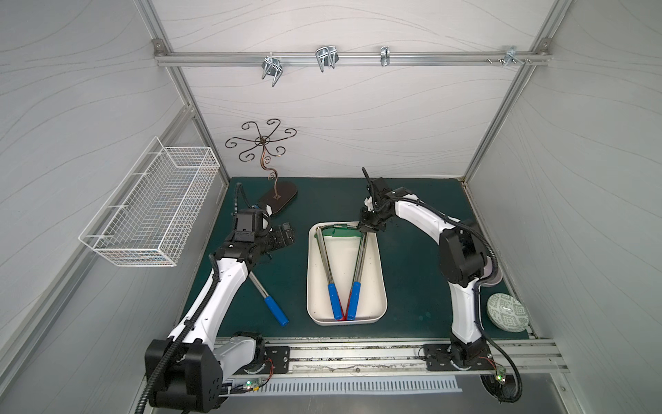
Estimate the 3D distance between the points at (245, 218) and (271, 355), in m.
0.440
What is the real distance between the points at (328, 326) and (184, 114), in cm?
89.1
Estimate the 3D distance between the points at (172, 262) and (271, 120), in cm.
62.8
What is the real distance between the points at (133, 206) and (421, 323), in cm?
91.4
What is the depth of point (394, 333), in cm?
80.1
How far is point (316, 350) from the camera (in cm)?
78.1
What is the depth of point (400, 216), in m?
0.717
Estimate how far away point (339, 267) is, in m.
0.941
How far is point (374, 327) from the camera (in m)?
0.810
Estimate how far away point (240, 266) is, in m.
0.535
